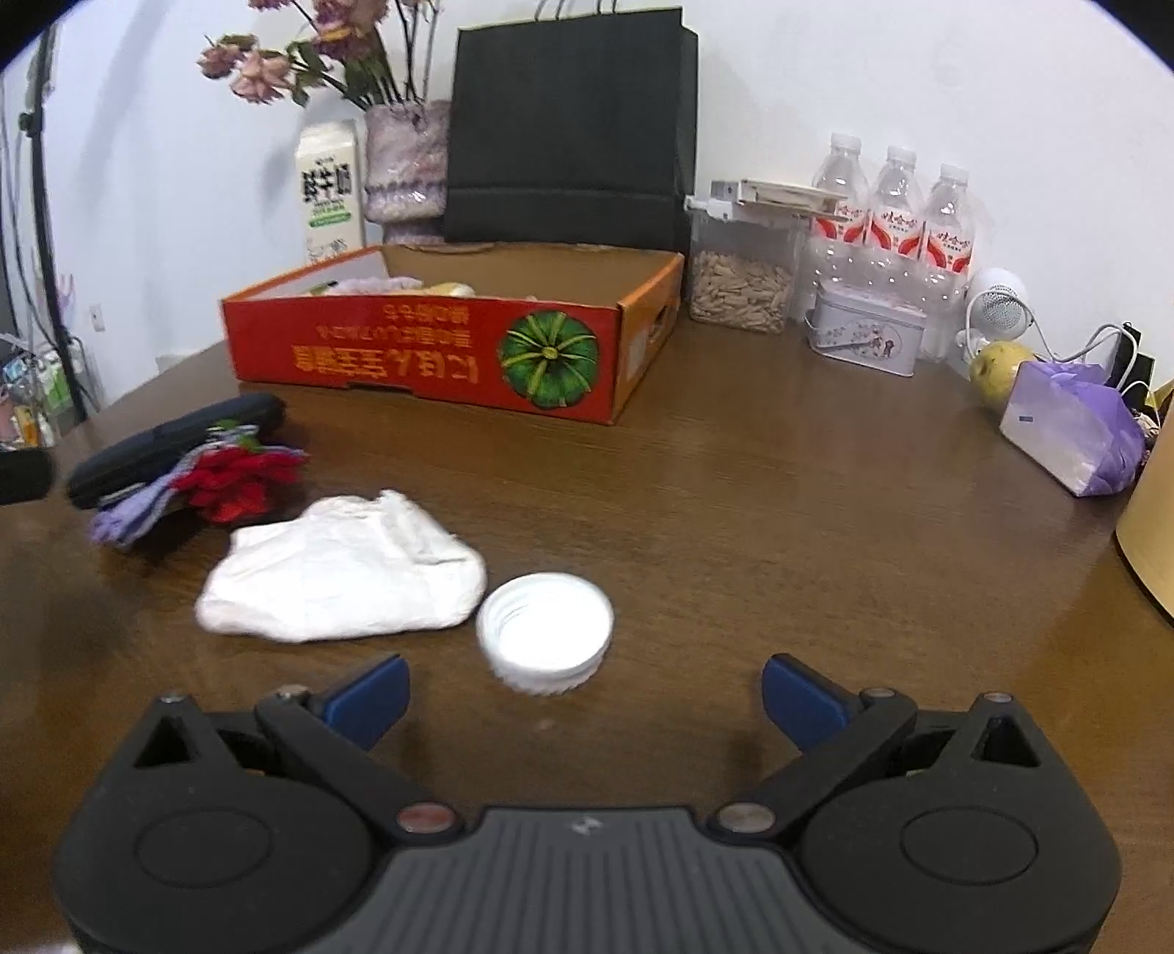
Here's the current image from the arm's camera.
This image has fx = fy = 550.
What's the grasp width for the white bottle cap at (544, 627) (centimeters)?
4.1
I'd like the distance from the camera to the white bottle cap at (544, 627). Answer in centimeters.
16.7
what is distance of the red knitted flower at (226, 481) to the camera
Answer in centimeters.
19.7
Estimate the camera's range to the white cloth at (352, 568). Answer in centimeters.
19.0
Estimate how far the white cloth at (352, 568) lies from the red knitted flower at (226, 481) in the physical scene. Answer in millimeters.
77
